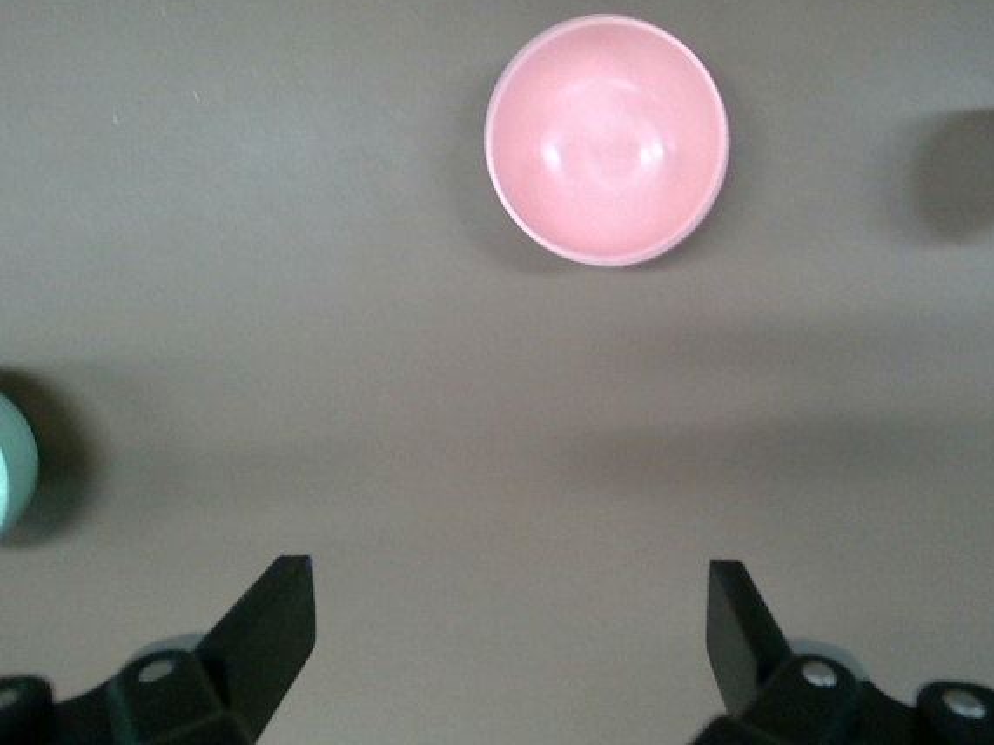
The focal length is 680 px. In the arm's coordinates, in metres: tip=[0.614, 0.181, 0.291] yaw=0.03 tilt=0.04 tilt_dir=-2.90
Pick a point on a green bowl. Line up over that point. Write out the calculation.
Green bowl: pixel (18, 441)
Where the gripper would land: (558, 364)
Offset right in the image ≈ -0.357 m
Offset up in the image ≈ -0.042 m
Image right, in the arm's axes = (cos(yaw), sin(yaw)) = (cos(0.03), sin(0.03)) = (1.000, 0.030)
Image up, in the arm's axes = (-sin(yaw), cos(yaw)) = (-0.030, 1.000)
Move = offset right × image right + offset up × image up = -0.357 × (1.000, 0.030) + (-0.042) × (-0.030, 1.000) = (-0.356, -0.053) m
Target = tip + move = (0.614, 0.181) + (-0.356, -0.053) = (0.258, 0.128) m
Length of the move = √((-0.356)² + (-0.053)²) = 0.360 m
Lined up before moving (within 0.02 m)? 0.360 ≥ 0.02, so no
